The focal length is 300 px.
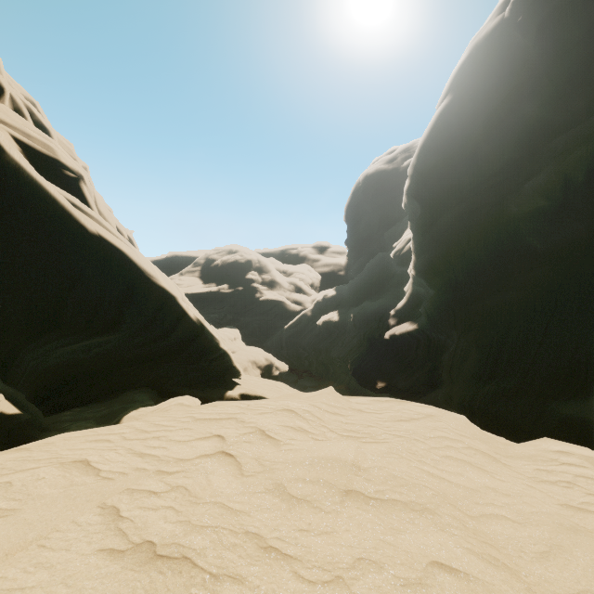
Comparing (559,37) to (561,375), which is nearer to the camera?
(561,375)

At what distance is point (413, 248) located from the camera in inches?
1298

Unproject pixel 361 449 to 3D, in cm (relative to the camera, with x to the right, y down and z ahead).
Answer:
(71, 169, 329)

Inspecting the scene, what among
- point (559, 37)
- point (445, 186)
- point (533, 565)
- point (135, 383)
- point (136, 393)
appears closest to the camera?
point (533, 565)

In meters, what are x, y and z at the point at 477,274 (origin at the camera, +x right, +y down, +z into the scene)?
(13.79, -1.74, 22.69)

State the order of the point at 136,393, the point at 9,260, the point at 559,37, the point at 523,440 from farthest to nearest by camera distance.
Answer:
the point at 559,37 → the point at 523,440 → the point at 136,393 → the point at 9,260

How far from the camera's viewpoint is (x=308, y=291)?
3130 inches

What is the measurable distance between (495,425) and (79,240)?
21.7 metres

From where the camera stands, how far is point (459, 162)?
24.5m

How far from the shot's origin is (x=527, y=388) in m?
16.2

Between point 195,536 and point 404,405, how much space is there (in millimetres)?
4352

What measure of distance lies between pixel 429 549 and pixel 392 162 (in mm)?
83711

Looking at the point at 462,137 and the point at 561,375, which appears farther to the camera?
the point at 462,137

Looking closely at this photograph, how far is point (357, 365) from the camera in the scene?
4012 cm

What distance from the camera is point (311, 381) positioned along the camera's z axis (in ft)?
180

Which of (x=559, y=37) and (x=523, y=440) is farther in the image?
(x=559, y=37)

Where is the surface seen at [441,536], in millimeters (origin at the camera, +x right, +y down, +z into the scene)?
(1107, 1840, 2277)

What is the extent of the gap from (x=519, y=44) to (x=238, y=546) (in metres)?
29.4

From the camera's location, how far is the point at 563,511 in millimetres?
3016

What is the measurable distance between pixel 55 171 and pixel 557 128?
26.6m

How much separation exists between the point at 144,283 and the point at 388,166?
251 ft

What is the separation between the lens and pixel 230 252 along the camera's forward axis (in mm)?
66375

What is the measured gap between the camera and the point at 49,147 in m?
10.7
